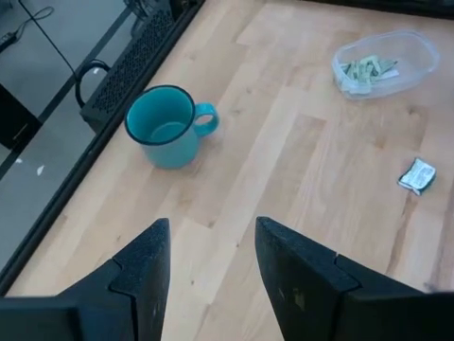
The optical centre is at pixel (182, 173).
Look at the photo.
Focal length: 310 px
Input: Find the displacement vector from the gripper fingertips to the mug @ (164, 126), in centimetres, with components along the camera axes, x right, y up, z forward.
Output: -4.2, 10.1, 42.8
Input: Assuming camera axes x right, y up, z forward, what's the position vector of the handle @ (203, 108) with respect to the gripper fingertips, in centimetres?
Output: 2.4, 12.1, 37.2
